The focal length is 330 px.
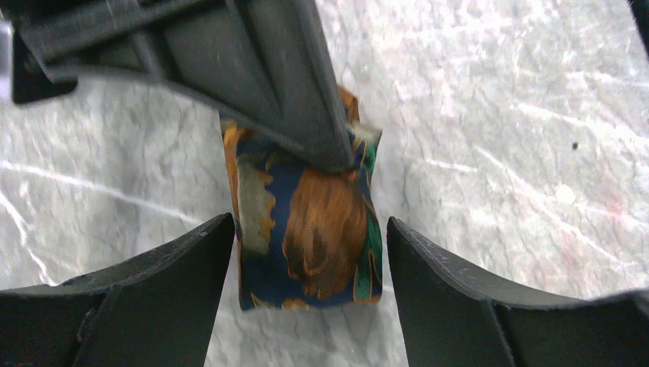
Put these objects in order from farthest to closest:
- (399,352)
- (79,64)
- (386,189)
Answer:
(386,189)
(399,352)
(79,64)

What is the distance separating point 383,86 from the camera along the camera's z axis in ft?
0.674

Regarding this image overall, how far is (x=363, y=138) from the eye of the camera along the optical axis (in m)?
0.155

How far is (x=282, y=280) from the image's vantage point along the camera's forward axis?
0.442ft

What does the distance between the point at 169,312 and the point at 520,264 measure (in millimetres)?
172

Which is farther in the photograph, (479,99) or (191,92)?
(479,99)

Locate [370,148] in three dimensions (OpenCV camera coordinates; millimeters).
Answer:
(22, -17, 156)

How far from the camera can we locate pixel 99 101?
20.8 cm

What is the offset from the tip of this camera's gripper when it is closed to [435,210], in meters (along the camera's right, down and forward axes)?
(0.069, -0.003, 0.035)

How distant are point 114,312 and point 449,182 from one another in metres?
0.170

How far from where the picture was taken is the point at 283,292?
0.136 meters

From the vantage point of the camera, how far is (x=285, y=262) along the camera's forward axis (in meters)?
0.134

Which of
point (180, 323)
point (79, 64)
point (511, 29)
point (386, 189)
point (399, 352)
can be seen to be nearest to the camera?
point (180, 323)

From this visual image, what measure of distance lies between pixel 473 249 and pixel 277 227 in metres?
0.111

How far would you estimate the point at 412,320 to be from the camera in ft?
0.347

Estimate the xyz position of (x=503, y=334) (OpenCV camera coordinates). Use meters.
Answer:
(0.030, 0.025, 0.054)

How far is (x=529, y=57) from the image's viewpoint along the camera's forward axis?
208 millimetres

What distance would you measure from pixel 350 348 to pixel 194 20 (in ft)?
0.532

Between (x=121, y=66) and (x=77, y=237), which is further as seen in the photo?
(x=77, y=237)

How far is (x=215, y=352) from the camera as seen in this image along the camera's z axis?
0.555 ft

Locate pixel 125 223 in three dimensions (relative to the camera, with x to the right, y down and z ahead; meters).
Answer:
(-0.114, 0.022, 0.188)

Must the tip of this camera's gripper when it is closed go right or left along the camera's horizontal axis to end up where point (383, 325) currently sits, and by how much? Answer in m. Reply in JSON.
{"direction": "right", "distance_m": 0.037}

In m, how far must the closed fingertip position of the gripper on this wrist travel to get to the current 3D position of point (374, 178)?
0.058

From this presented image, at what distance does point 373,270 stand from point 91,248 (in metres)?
0.158

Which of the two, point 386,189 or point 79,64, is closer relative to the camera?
point 79,64

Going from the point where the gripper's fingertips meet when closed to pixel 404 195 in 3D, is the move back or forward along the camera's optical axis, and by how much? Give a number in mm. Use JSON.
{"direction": "forward", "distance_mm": 38}

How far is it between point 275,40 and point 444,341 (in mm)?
108
